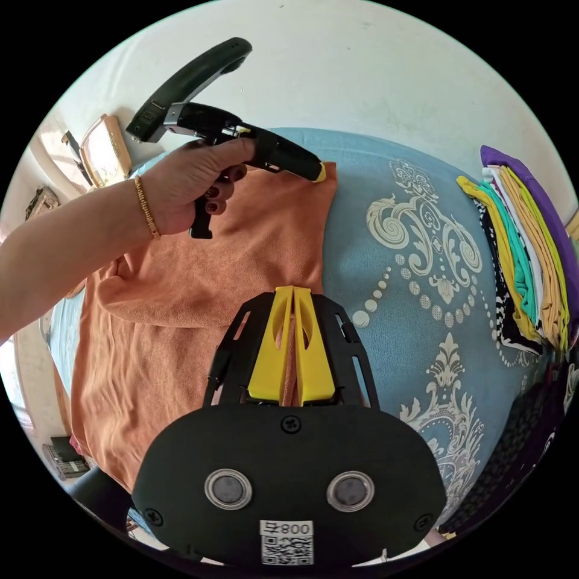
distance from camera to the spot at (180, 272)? Its depth is about 247 millimetres.
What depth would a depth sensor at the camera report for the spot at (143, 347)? The depth is 230 millimetres.
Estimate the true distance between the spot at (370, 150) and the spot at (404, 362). 509 millimetres or so.
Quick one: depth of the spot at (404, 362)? Its depth is about 196 millimetres.
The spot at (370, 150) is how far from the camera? I'd say 333 millimetres.
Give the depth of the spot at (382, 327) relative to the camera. Estimated at 216 millimetres.
